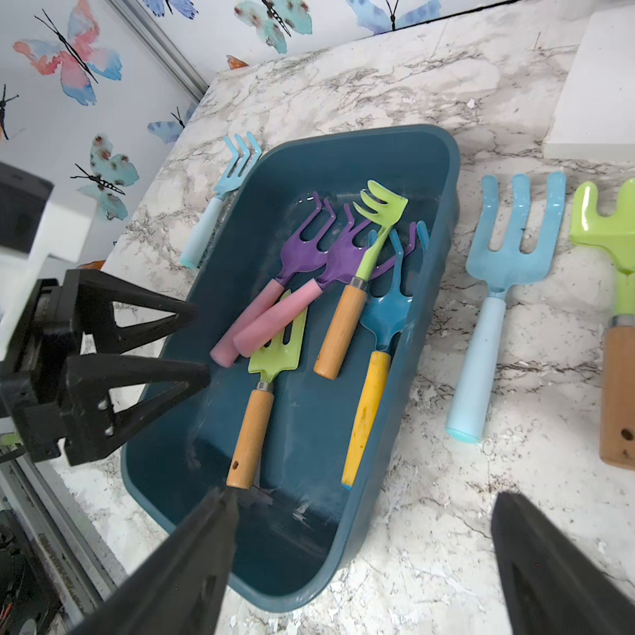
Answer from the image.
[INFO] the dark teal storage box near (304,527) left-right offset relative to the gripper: Left: 4.1 cm.
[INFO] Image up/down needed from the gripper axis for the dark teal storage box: Down.
